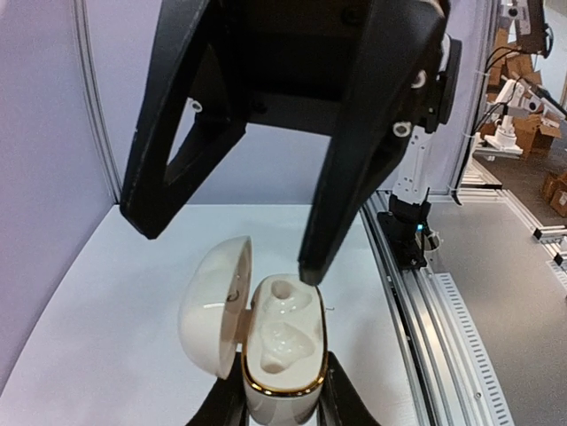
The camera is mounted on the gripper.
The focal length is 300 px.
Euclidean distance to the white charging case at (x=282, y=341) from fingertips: 28 mm
